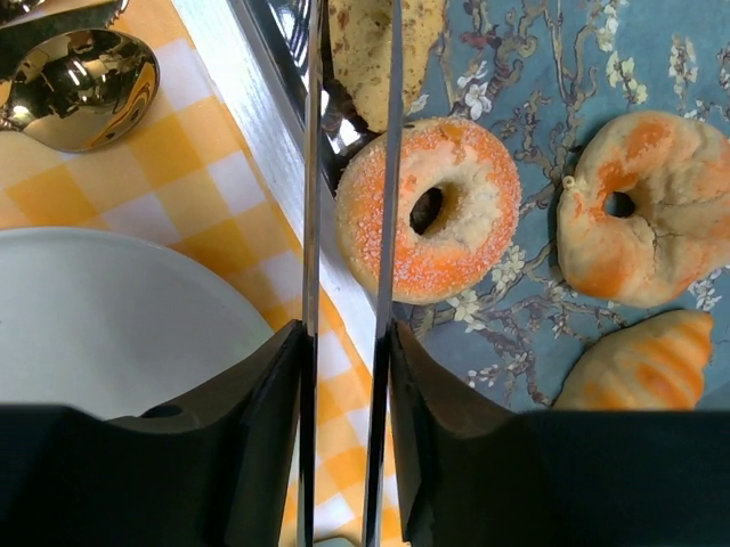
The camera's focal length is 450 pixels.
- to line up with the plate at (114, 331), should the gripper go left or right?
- left
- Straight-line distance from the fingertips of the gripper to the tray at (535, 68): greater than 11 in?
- no
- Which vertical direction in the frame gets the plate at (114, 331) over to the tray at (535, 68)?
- up
